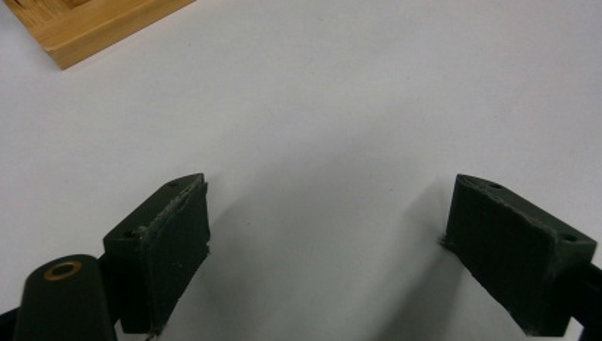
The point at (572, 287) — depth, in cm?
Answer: 6.1
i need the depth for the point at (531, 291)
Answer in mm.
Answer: 65
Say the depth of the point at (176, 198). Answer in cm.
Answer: 7.7
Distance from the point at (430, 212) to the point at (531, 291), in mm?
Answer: 51
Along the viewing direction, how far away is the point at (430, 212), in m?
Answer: 0.115
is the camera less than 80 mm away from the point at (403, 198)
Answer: No.
